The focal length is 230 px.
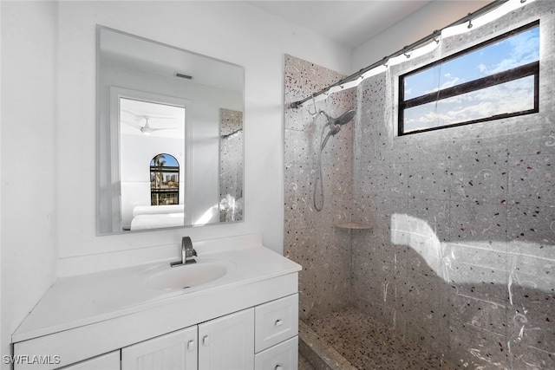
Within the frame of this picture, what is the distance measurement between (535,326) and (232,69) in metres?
2.24

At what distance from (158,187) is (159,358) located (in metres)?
0.84

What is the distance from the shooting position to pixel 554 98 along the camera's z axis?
1.04m

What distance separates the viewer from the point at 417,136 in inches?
52.4

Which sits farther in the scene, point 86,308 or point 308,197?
point 308,197

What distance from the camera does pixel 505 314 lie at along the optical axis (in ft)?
3.98

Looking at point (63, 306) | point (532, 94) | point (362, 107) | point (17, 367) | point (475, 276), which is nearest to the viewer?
point (17, 367)

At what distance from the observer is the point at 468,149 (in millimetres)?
1222

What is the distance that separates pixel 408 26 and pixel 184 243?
7.41 ft

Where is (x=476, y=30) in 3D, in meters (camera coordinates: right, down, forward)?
(1.03, -0.80, 1.17)

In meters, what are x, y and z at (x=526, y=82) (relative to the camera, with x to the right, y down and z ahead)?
(1.18, -0.48, 1.08)

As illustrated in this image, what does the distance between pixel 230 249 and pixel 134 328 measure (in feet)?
2.38

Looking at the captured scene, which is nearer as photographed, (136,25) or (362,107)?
(136,25)

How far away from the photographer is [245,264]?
4.24ft

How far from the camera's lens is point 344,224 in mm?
1783

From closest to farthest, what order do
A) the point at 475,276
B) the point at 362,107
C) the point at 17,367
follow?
the point at 17,367 → the point at 475,276 → the point at 362,107

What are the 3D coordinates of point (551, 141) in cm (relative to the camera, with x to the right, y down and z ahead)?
(128, -20, 106)

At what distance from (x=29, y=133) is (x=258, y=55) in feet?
4.55

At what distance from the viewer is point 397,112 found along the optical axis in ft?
4.58

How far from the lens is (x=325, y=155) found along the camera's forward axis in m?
1.81

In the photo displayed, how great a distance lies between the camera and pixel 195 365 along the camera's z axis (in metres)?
0.98

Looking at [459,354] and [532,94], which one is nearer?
[532,94]

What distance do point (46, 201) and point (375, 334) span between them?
2.08 m
